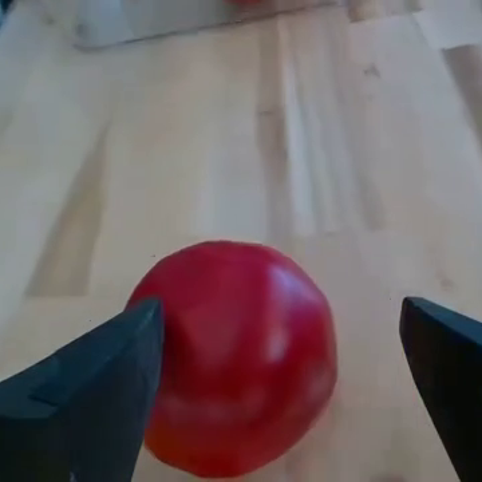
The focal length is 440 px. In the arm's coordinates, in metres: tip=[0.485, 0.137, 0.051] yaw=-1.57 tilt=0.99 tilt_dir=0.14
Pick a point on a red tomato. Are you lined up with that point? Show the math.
Red tomato: at (234, 351)
Going straight down, the gripper lands at: (292, 322)
Offset right in the image ≈ -0.015 m
Offset up in the image ≈ -0.008 m
Image right, in the arm's axes = (cos(yaw), sin(yaw)) = (cos(-1.57), sin(-1.57)) = (0.001, -1.000)
Image up, in the arm's axes = (-sin(yaw), cos(yaw)) = (1.000, 0.001)
Move = offset right × image right + offset up × image up = -0.015 × (0.001, -1.000) + (-0.008) × (1.000, 0.001) = (-0.008, 0.015) m
New position = tip + move = (0.485, 0.137) + (-0.008, 0.015) = (0.477, 0.152) m
Distance to move = √((-0.008)² + 0.015²) = 0.017 m
Lined up (within 0.02 m)? 0.017 < 0.02, so yes
